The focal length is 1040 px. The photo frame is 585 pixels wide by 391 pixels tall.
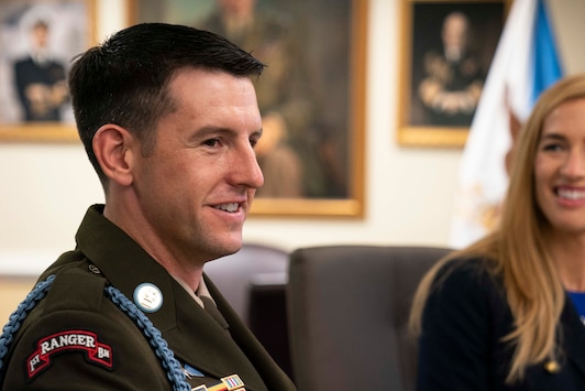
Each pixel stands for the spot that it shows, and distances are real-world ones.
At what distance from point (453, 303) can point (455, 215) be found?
2.52 m

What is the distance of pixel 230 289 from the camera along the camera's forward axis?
13.1ft

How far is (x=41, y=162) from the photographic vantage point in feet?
18.1

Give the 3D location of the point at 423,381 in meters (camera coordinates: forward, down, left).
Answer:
(2.15, 0.39, -0.27)

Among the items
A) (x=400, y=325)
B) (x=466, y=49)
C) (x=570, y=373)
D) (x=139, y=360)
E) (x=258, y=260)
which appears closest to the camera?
(x=139, y=360)

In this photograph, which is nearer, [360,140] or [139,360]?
[139,360]

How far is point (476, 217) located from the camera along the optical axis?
180 inches

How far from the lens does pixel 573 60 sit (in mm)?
5217

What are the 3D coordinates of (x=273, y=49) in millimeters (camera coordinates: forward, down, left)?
(5394, -755, 100)

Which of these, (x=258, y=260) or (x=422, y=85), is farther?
(x=422, y=85)

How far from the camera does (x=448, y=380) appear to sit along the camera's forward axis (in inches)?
82.3

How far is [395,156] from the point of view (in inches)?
210

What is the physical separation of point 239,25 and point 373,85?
76 centimetres

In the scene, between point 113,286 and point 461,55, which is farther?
point 461,55

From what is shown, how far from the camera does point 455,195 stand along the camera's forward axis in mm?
5090

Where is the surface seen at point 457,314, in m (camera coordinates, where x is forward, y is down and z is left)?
(2.12, 0.24, -0.34)

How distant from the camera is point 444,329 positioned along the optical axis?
2125 mm

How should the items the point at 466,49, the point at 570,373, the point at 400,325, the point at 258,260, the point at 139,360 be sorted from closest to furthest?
the point at 139,360 < the point at 570,373 < the point at 400,325 < the point at 258,260 < the point at 466,49

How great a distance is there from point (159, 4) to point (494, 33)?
172cm

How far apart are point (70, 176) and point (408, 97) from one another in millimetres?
1821

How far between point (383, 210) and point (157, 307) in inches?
161

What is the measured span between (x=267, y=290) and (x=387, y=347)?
747 mm

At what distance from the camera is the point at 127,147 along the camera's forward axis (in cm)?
135
